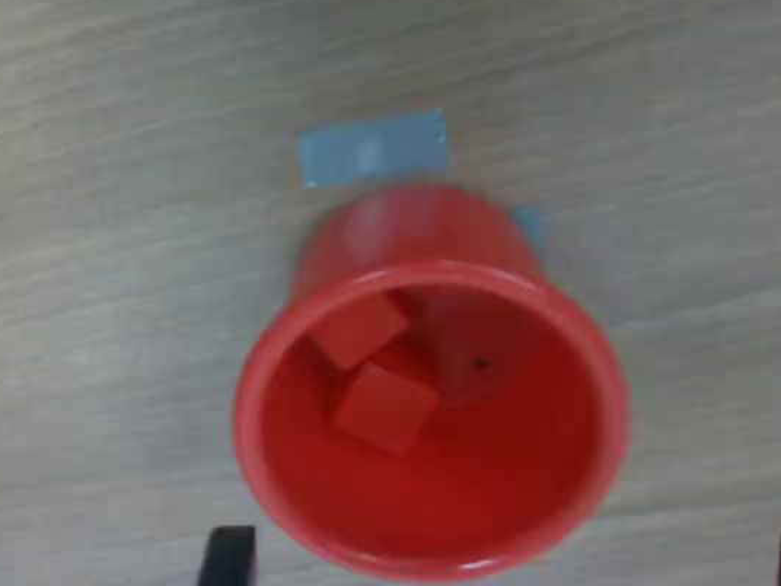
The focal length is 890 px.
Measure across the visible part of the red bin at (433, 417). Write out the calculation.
Physical size ≈ 9.3 cm
Edge pixels: (272, 517), (556, 289)
Apparent size = √((556 − 272)² + (517 − 289)²) = 364 px
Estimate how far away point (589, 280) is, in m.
0.279
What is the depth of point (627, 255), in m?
0.275
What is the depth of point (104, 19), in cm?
25.0
